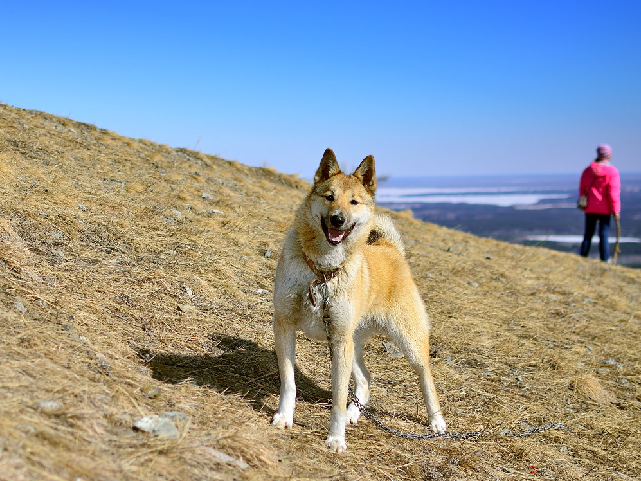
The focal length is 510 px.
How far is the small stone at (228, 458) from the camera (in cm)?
306.6
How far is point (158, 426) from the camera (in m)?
3.086
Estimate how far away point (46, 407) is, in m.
2.891
